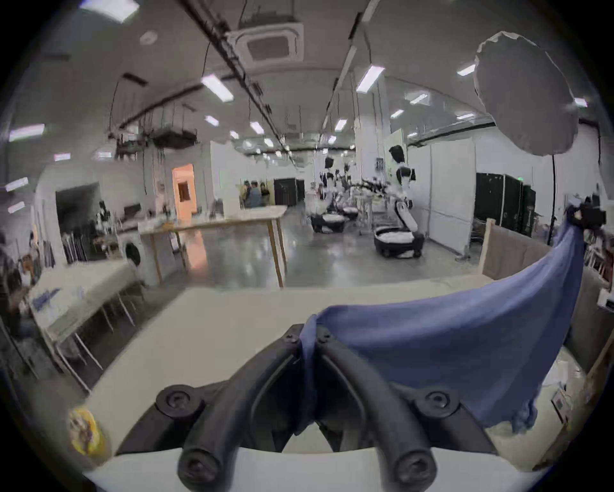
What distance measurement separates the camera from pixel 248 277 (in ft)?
7.129

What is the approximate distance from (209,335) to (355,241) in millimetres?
2934

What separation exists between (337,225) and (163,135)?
6.170 m

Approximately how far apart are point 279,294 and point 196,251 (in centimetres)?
311.9

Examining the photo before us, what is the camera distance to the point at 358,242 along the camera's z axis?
3.140m

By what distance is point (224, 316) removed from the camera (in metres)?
0.764

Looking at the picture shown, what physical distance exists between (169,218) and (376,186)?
276.2 centimetres

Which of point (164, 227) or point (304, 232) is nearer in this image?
point (164, 227)

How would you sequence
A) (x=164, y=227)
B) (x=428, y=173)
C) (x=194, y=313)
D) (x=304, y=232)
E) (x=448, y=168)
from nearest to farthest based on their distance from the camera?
(x=194, y=313) < (x=164, y=227) < (x=448, y=168) < (x=428, y=173) < (x=304, y=232)

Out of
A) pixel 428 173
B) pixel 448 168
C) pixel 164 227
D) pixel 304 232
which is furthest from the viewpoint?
pixel 304 232

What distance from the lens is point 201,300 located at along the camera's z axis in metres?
0.882

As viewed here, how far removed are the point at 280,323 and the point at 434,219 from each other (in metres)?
3.227

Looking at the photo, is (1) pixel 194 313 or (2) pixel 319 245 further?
(2) pixel 319 245

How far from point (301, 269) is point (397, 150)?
6.770 feet

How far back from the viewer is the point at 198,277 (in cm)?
216.9

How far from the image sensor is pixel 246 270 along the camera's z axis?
93.06 inches

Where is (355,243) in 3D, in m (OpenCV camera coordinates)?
(0.827, -0.049, 3.078)

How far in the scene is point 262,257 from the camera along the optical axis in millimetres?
2803

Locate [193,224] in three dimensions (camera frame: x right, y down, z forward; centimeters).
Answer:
(-115.9, -22.8, 162.0)

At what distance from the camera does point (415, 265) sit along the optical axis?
82.98 inches

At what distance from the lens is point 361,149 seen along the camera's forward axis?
5.065 meters

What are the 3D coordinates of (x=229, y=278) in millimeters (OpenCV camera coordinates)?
(-990, 402, 2145)

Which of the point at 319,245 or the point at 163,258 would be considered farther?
the point at 319,245
